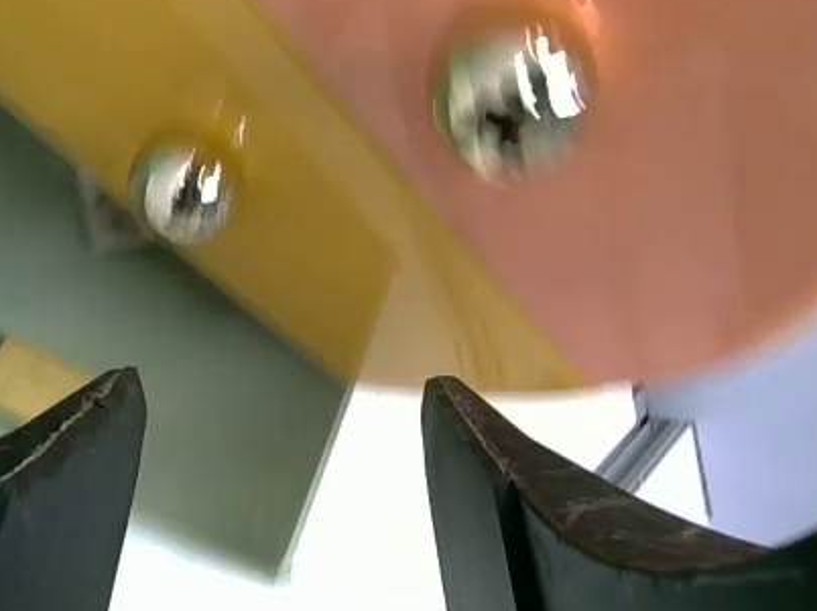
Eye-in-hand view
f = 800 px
The lateral move that lines the hand up with the metal ball knob seen at (181, 183) is 0.02 m left.
In the pointing direction, the distance still to close between the jaws and the metal ball knob seen at (181, 183) is 0.04 m.
